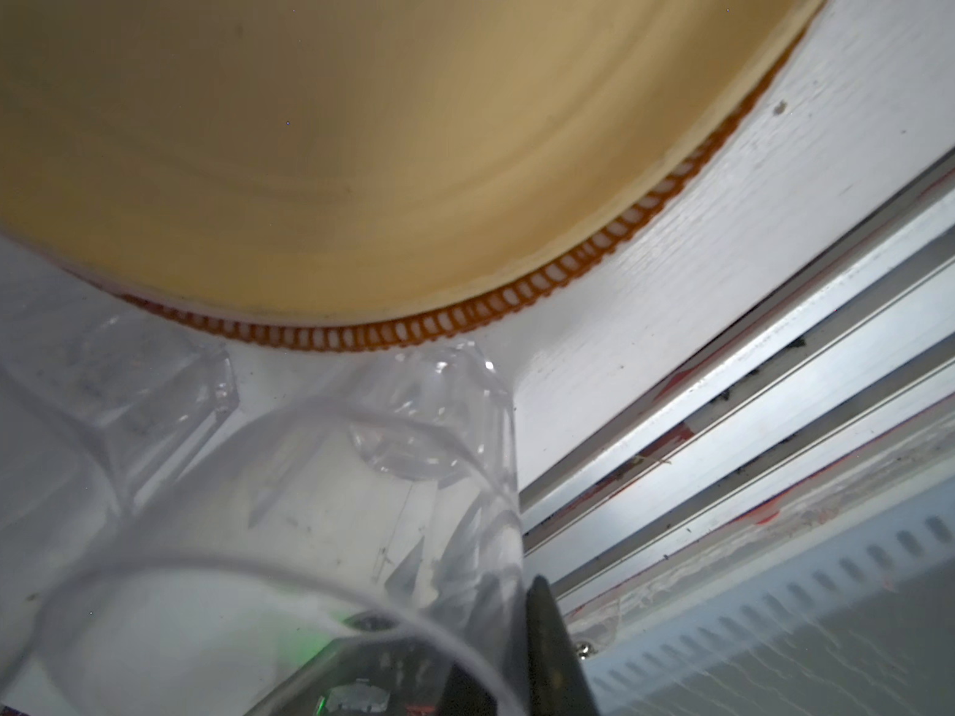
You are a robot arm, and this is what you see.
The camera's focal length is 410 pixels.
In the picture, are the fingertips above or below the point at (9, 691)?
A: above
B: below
A
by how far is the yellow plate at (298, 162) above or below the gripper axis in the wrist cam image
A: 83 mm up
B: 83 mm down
A
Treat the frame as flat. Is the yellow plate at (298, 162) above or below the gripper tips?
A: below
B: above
B
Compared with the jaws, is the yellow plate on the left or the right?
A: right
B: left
B
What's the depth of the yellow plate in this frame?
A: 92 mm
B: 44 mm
A
